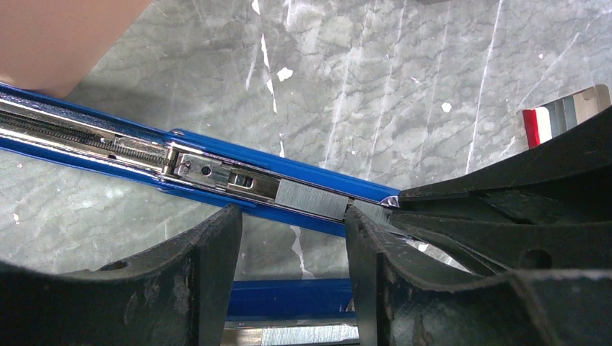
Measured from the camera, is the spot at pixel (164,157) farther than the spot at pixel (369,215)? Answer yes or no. No.
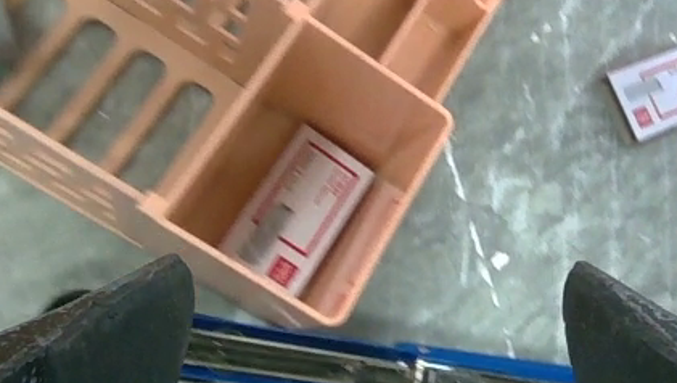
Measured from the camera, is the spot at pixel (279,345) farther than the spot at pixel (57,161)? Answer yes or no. Yes.
